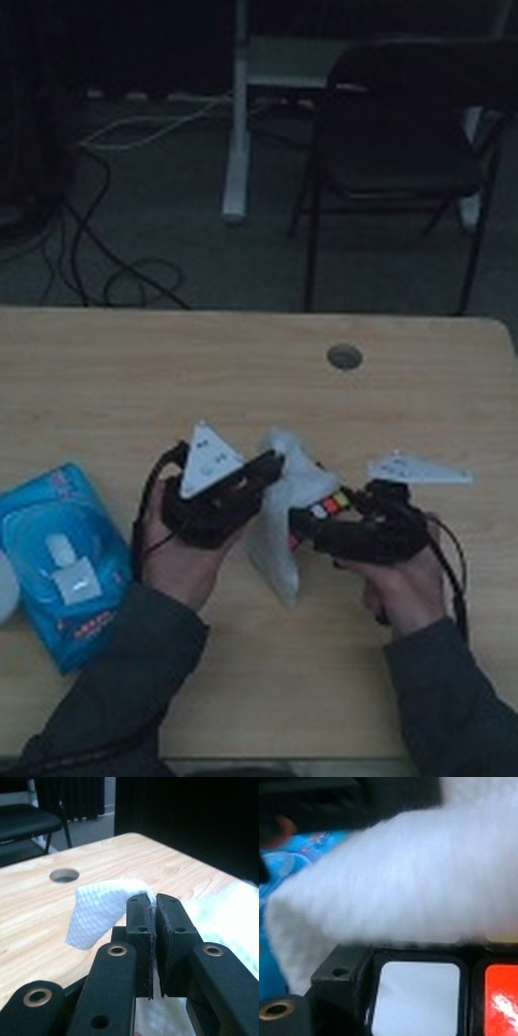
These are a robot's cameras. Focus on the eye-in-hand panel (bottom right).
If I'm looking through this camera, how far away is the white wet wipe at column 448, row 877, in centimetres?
~8.7 cm.
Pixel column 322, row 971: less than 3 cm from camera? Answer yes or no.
No.
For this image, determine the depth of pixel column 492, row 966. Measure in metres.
~0.073 m.
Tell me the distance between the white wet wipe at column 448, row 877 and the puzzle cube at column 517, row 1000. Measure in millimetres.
~33 mm.
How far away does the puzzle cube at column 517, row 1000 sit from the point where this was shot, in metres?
~0.068 m.
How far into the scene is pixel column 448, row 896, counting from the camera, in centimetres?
~7.8 cm.
